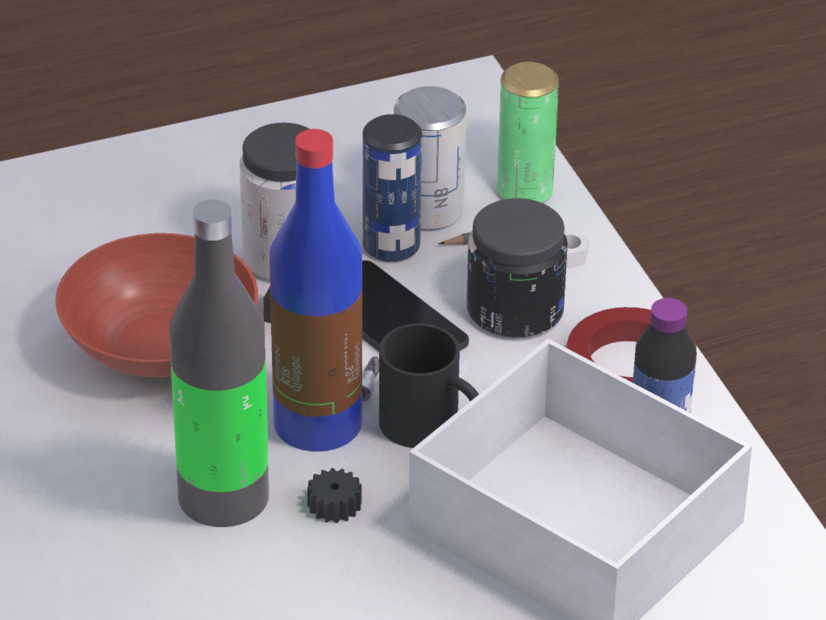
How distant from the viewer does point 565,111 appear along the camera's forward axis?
4.409 m

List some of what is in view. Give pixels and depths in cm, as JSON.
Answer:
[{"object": "bolt", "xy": [369, 377], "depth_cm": 264.2}, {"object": "jar", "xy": [516, 268], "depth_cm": 265.2}]

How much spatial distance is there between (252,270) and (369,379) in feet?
0.636

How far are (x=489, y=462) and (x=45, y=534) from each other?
377 millimetres

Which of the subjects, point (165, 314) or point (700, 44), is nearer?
point (165, 314)

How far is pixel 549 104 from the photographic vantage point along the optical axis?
109.42 inches

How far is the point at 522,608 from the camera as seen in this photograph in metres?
2.449

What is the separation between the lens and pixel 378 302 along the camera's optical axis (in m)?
2.729

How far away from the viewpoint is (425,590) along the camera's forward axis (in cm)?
246.3

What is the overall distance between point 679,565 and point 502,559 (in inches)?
5.65

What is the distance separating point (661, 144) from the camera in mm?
4350

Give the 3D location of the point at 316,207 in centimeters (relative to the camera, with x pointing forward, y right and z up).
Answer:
(244.9, -7.7, 8.2)

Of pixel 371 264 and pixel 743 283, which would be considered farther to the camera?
pixel 743 283

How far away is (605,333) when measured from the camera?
269.0cm

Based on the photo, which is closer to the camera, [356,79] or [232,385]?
[232,385]

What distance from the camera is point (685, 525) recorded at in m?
2.433

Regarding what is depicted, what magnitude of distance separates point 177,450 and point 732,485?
0.454 meters

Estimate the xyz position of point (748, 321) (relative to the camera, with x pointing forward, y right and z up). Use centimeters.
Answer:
(405.1, 44.5, -1.6)
